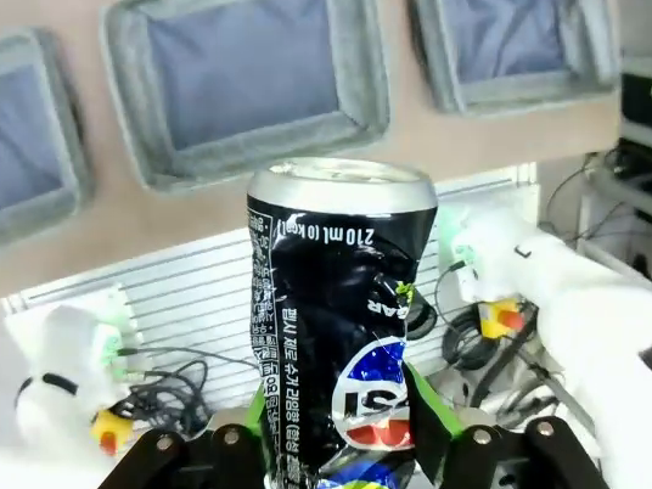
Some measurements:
The spot at pixel <603, 442> and the spot at pixel <578, 263>: which is further from the camera? Checking the spot at pixel <603, 442> against the spot at pixel <578, 263>, the farther from the camera turns out to be the spot at pixel <578, 263>.
Which lies at the greater depth: the spot at pixel <455, 308> or the spot at pixel <55, 383>? Given the spot at pixel <455, 308> and the spot at pixel <55, 383>, the farther one from the lens is the spot at pixel <455, 308>.
distance from the spot at pixel <196, 359> to the spot at pixel <166, 88>? Taking depth into account, the spot at pixel <196, 359> and the spot at pixel <166, 88> are 51.4 cm apart.
Depth estimate for the spot at pixel <166, 88>, please. From the viewpoint of this photo, the spot at pixel <166, 88> is 46.3 cm away.
nearer the camera? the spot at pixel <428, 116> or the spot at pixel <196, 359> Of the spot at pixel <196, 359> and the spot at pixel <428, 116>, the one nearer the lens is the spot at pixel <428, 116>.
Kindly provide the distance between the spot at pixel <578, 263> and the spot at pixel <428, 116>. The spot at pixel <428, 116> lies at a distance from the spot at pixel <578, 263> of about 32.5 cm.
